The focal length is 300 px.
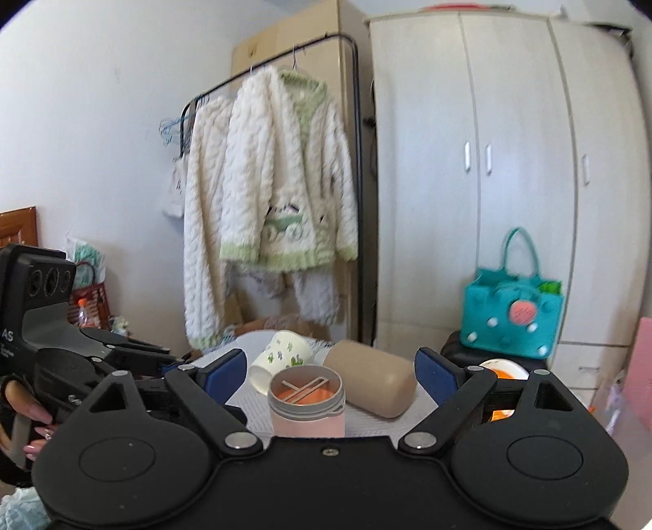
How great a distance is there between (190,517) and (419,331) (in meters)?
1.090

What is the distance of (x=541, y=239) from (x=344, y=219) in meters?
0.672

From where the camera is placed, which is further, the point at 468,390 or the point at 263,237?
the point at 263,237

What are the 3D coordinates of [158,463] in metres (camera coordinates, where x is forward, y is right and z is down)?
(0.042, -0.031, 0.033)

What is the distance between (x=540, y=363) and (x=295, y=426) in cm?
80.9

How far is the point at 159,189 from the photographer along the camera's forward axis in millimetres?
1269

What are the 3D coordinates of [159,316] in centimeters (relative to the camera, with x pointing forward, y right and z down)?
(136.2, -86.0, 16.5)

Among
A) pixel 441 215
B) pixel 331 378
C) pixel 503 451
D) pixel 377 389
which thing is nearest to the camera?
pixel 503 451

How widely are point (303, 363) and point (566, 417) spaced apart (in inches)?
14.80

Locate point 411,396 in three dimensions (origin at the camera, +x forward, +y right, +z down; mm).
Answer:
(335, 97, 134)

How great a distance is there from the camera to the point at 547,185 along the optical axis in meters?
0.738

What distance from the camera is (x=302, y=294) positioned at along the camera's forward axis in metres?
1.189

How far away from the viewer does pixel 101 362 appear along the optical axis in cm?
15.0

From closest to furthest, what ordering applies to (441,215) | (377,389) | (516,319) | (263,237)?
(377,389)
(516,319)
(263,237)
(441,215)

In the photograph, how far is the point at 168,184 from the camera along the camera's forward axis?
4.254 ft

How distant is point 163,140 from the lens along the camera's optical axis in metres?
1.210

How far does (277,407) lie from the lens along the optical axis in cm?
20.8

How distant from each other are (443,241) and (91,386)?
98.9cm

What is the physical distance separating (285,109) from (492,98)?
0.662 m

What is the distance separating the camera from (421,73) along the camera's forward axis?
2.695 ft

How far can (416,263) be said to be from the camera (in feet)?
3.301

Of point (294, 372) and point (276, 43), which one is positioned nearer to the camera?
point (294, 372)

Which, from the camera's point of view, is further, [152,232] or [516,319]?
[152,232]
